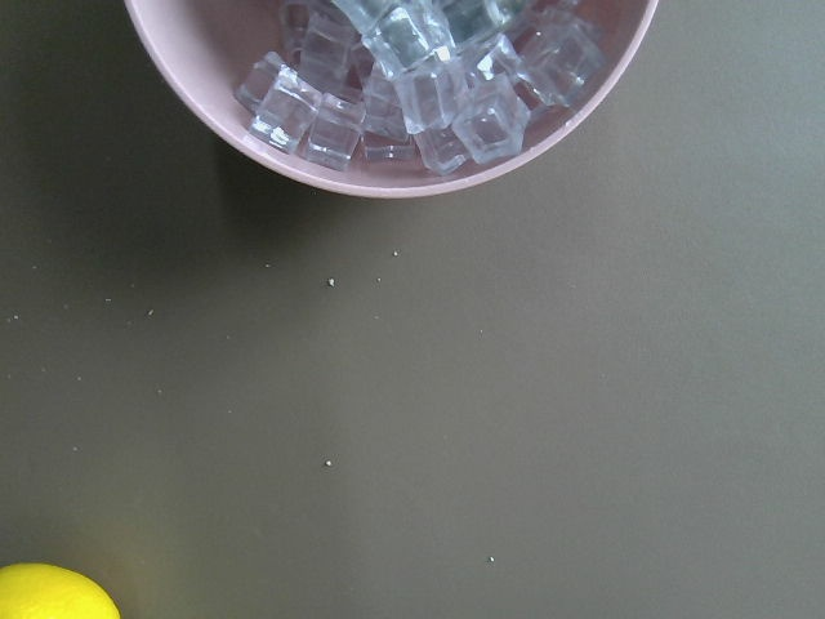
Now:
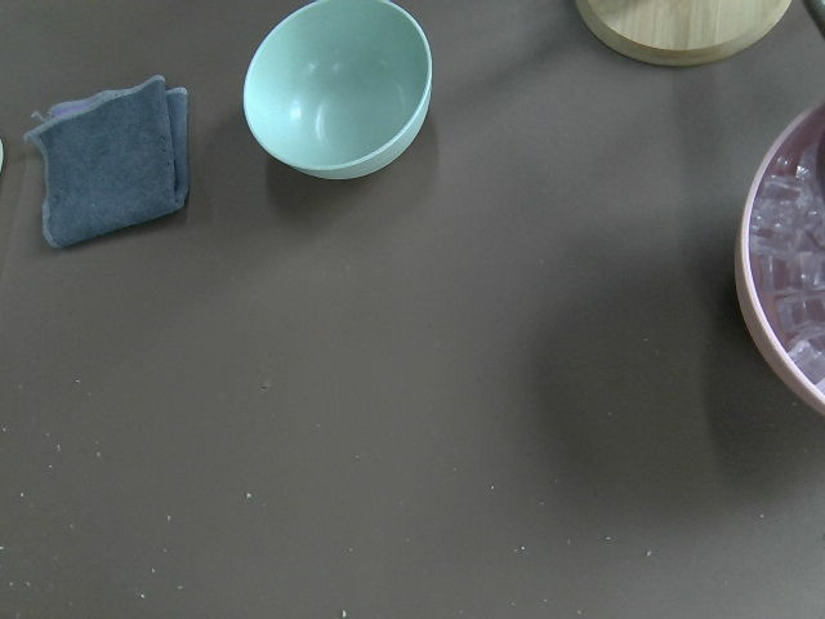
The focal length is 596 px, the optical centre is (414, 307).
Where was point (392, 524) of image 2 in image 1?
out of view
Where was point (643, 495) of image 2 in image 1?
[150, 251]
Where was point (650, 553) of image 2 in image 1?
[157, 312]
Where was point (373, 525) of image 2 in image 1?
out of view
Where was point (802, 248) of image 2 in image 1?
out of view
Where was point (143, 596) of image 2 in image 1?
out of view
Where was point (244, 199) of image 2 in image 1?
out of view
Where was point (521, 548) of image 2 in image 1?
[20, 318]
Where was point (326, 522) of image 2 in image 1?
out of view
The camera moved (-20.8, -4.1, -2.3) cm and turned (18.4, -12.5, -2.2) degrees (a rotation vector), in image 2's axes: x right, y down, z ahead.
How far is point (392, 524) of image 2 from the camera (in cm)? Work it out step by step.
Same point in image 1: out of view, so can't triangulate
Estimated depth ≈ 38.7 cm
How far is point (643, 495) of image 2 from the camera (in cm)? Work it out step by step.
Same point in image 1: (150, 251)
Lens distortion: small
With the camera's turn undone = (150, 251) rotated by (-18.4, 12.5, 2.2) degrees = (290, 436)
Parallax in x = 290 - 643 = -353 px
Pixels from centre = 290 - 414 = -124 px
Depth = (focal length * move right - pixels from centre * move ahead) / parallax = (596 * (-20.8) - (-124) * (-2.3)) / (-353) = (-12396.8 - 285.2) / (-353) = -12682 / (-353) = 35.9 cm
